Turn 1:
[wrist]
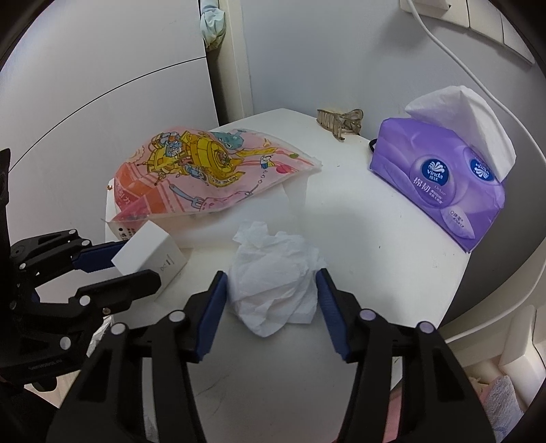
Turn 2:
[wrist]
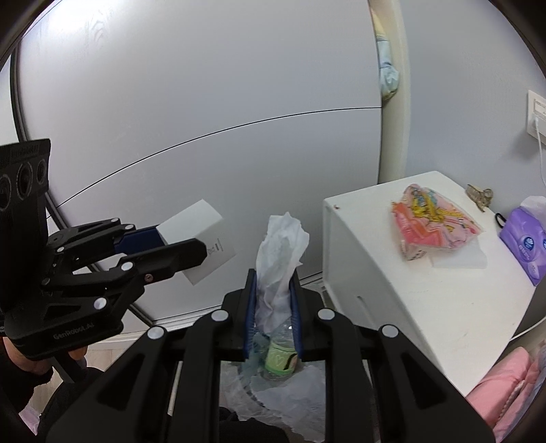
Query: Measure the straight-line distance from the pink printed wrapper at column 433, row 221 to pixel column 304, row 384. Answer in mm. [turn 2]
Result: 342
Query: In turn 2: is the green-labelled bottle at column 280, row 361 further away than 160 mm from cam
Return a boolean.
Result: true
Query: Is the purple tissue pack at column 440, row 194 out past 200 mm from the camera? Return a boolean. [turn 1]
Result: false
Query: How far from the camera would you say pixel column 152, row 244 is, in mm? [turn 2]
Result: 136
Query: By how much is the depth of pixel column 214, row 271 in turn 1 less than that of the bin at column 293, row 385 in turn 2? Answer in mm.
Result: 171
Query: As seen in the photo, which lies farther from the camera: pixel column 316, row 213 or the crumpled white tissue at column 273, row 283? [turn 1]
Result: pixel column 316, row 213
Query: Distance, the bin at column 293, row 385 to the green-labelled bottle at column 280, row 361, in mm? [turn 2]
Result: 66
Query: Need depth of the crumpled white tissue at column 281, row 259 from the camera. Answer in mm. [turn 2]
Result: 111
